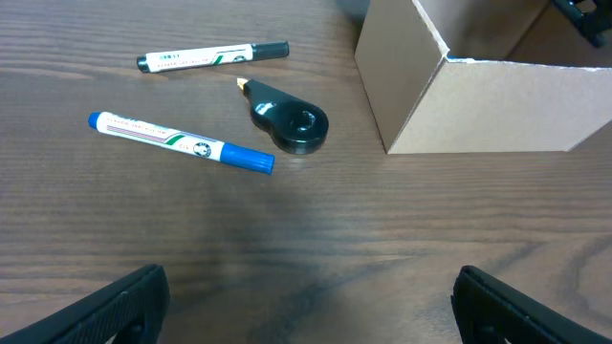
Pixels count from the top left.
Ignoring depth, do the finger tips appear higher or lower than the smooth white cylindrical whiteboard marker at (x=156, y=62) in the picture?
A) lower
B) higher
A)
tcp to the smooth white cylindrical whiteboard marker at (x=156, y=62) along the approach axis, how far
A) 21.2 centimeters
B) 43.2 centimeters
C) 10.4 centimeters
A)
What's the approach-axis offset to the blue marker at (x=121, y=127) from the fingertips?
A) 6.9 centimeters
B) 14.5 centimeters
B)
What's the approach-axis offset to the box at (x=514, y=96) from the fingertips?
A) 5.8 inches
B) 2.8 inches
A)
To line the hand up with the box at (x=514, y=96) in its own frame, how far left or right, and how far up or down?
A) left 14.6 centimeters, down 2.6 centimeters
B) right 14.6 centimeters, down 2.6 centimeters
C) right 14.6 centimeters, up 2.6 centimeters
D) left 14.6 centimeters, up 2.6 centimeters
C)
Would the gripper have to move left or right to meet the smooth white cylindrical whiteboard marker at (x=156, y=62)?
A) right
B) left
B)
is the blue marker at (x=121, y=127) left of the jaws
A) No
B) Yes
B)
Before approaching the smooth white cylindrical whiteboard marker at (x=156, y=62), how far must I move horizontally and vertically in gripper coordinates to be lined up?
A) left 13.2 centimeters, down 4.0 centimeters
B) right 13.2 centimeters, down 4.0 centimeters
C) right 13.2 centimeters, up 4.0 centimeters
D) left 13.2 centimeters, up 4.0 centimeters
D)
